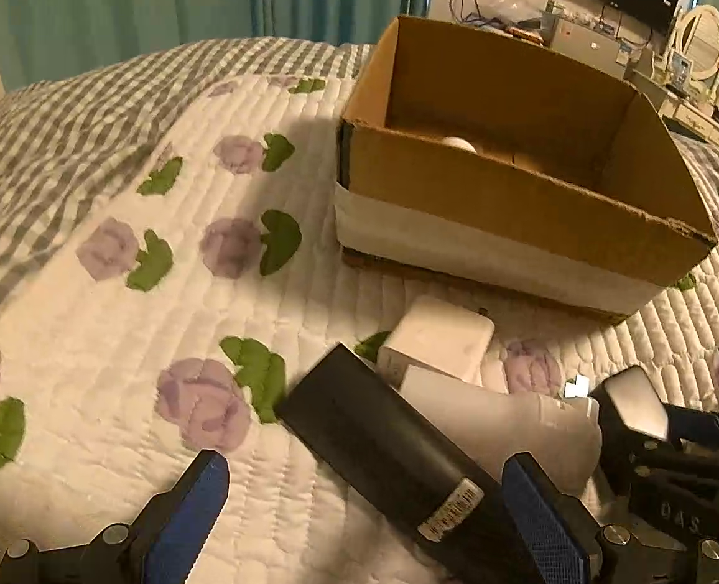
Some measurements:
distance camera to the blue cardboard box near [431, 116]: can't see any blue cardboard box
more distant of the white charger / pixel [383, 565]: the white charger
